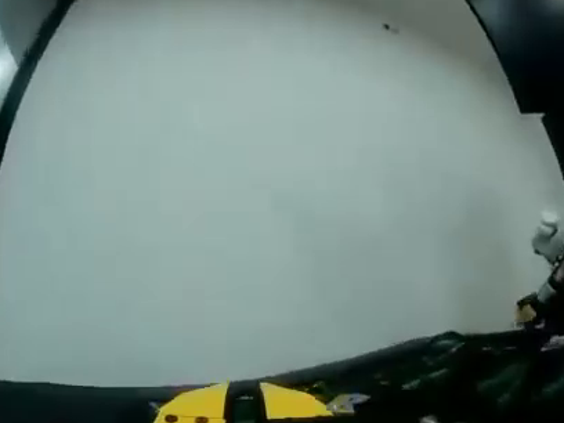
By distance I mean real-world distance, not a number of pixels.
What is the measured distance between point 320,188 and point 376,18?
1276 mm

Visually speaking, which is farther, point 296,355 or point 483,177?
point 483,177

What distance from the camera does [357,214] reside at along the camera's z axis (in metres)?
0.82

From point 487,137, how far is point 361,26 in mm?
879

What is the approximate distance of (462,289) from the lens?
0.88m

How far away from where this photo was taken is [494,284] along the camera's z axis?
953 mm

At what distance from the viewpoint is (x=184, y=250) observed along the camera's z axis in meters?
0.64

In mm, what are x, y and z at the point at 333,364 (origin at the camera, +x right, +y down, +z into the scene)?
(128, 351, 610)

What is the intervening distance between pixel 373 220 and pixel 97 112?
87.1 cm

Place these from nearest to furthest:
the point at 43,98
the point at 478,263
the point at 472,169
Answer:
the point at 43,98
the point at 478,263
the point at 472,169

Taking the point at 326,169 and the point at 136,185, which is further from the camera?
the point at 326,169

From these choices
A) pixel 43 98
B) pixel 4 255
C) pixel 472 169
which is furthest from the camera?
pixel 472 169

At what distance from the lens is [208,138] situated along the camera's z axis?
0.77 metres

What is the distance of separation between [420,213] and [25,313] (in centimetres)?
118.4

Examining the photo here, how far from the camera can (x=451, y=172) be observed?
1.05 meters

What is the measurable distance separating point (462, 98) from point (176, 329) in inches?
67.85

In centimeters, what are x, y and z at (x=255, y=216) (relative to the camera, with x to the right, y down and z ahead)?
(-6.7, 1.2, 72.7)

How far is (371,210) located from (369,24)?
1138 mm

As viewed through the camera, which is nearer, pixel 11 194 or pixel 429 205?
pixel 11 194

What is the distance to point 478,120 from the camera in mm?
1322

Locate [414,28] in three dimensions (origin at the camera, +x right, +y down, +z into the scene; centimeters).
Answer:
(85.9, -120.1, 146.9)

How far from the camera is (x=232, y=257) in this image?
67.2 cm

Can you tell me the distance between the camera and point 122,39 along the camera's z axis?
0.82m
